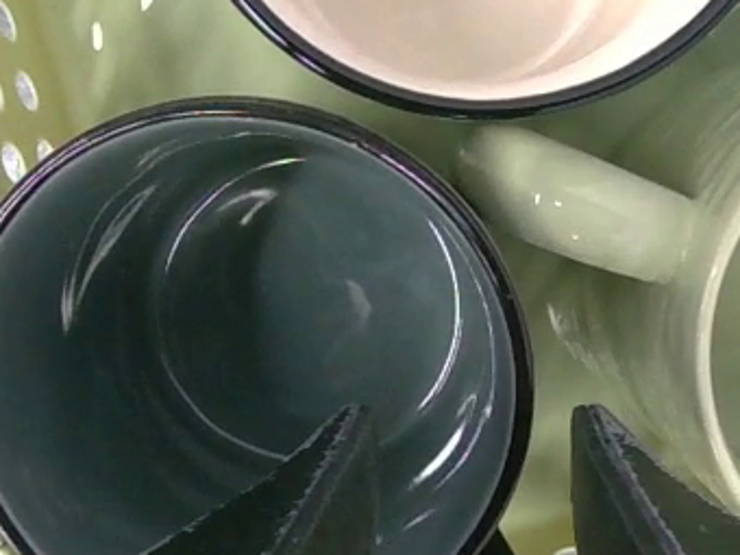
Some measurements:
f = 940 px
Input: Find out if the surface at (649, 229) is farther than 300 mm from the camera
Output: No
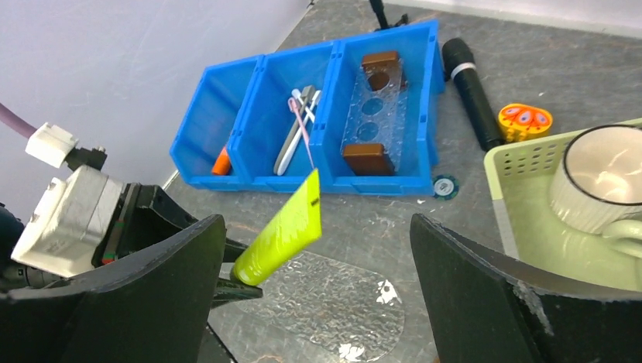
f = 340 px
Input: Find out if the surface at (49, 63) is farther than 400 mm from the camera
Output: Yes
